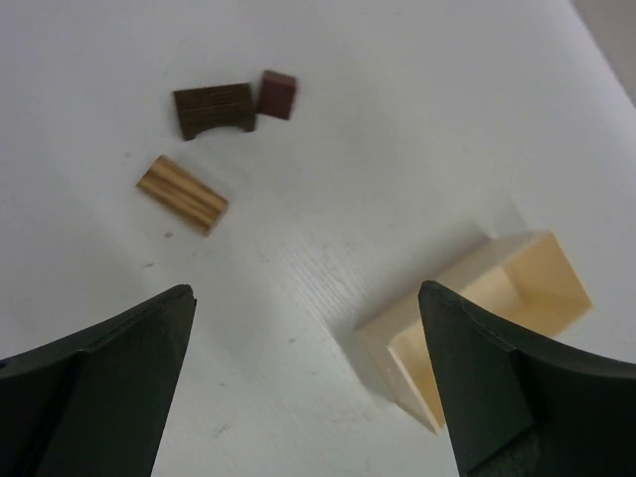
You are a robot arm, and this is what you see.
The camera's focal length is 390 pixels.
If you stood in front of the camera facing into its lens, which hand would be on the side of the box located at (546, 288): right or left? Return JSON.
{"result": "left"}
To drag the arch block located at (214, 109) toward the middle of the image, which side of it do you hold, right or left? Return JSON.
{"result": "right"}
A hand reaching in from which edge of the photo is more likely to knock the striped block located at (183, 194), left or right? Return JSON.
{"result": "left"}
